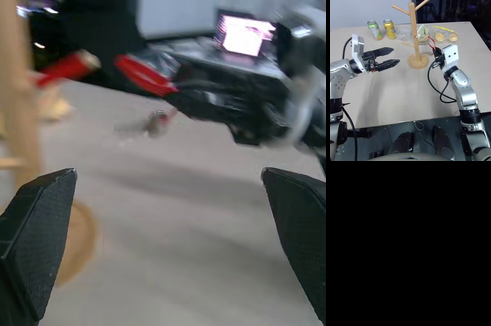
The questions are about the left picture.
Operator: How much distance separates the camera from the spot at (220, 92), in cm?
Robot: ~24.9 cm
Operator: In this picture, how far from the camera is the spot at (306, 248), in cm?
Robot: ~7.7 cm
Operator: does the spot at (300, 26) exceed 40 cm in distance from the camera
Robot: No
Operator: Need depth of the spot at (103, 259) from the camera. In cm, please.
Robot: ~27.5 cm
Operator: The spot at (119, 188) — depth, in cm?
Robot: ~37.4 cm
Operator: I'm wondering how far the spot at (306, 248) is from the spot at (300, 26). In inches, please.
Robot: ~8.0 in
